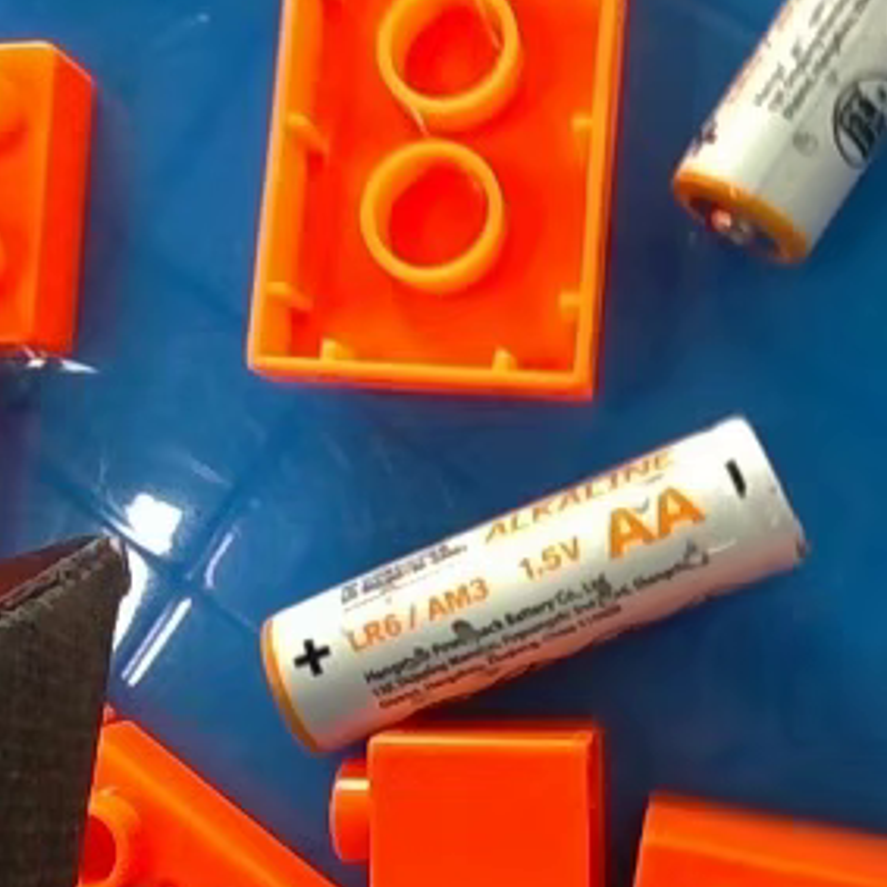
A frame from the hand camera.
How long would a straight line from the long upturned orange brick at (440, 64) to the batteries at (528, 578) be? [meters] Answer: approximately 0.050 meters
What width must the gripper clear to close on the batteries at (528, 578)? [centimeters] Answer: approximately 1.4 centimeters
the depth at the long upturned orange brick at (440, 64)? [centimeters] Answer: approximately 11.9 centimeters
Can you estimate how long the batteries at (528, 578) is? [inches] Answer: approximately 2.0 inches
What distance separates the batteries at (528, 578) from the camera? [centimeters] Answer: approximately 11.4 centimeters
